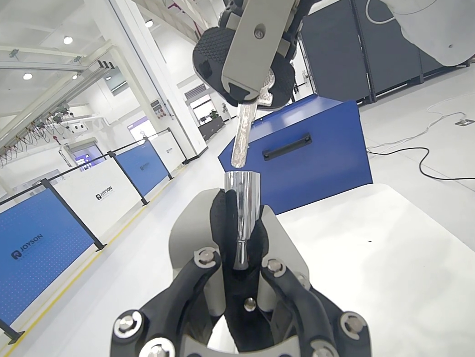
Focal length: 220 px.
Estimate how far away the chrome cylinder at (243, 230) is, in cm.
11.1
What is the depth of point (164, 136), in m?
5.69
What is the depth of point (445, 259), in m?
0.32
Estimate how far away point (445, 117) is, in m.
2.04
